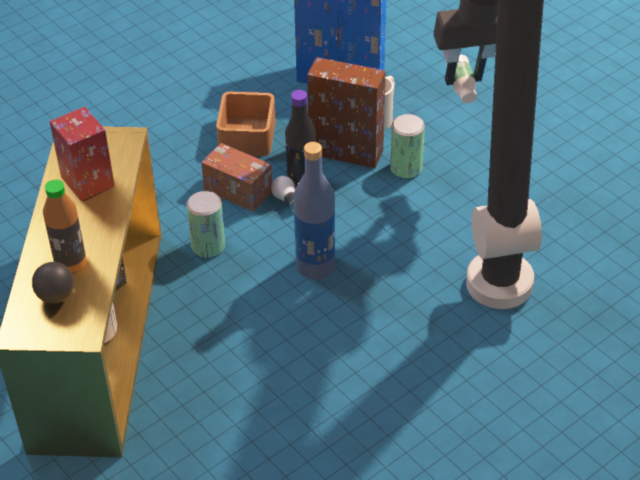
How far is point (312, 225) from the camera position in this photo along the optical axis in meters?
2.435

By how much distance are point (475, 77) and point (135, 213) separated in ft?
2.306

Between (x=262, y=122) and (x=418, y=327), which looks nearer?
(x=418, y=327)

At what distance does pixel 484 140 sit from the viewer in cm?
281.1

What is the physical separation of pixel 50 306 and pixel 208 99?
915mm

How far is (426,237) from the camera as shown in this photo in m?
2.613

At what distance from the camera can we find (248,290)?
2520 millimetres

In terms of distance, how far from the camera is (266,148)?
2772 mm

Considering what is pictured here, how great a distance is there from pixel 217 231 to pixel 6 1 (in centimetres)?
101.5

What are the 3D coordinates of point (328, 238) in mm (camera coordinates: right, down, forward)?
(16, -3, 2473)

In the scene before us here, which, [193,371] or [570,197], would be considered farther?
[570,197]

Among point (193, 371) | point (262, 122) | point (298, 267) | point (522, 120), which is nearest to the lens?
point (522, 120)

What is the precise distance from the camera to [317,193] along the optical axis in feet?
7.856

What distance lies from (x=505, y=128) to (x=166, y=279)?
726mm

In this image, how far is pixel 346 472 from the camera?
87.77 inches

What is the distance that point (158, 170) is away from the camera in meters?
2.759

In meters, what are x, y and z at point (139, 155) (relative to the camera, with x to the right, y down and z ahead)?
(-0.322, -0.151, 2.373)

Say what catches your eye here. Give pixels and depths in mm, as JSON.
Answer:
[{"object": "can", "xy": [407, 146], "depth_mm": 2665}, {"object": "ball", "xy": [52, 282], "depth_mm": 2081}]
